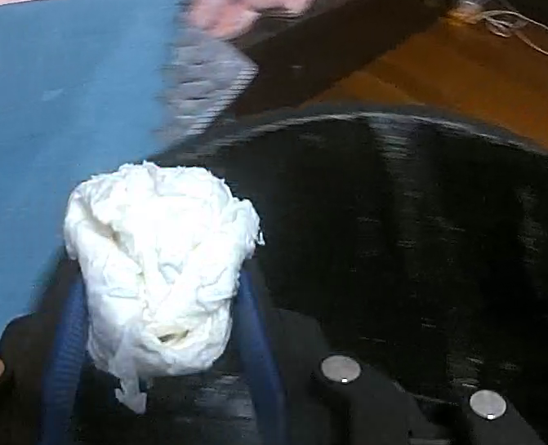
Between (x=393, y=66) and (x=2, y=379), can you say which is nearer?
(x=2, y=379)

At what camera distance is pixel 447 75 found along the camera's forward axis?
4.131 feet

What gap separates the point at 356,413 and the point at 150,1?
0.471 metres

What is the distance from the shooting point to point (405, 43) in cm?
135.8

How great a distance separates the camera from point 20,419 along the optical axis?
67mm

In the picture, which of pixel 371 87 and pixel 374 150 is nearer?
pixel 374 150

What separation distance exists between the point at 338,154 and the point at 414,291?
4.28 inches

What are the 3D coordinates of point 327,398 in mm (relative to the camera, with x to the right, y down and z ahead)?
(10, 29, 80)

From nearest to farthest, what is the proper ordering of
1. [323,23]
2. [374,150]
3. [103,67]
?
[374,150], [103,67], [323,23]

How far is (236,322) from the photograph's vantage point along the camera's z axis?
0.379 feet

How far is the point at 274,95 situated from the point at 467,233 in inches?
30.76

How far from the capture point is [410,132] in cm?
31.0

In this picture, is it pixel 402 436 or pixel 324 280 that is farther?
pixel 324 280

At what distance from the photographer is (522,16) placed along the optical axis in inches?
59.56

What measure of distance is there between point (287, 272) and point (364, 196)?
0.234 ft

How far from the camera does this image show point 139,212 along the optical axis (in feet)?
0.371

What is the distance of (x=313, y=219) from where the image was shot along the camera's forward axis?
326 mm

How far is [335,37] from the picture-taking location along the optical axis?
108.0 centimetres

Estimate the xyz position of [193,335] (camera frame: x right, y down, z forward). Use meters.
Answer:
(-0.017, 0.026, 0.110)

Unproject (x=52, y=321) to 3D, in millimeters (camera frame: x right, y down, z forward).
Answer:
(-41, 20, 89)

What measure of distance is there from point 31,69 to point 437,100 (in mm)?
1042

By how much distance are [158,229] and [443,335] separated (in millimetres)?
281

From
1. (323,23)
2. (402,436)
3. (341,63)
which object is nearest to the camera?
(402,436)
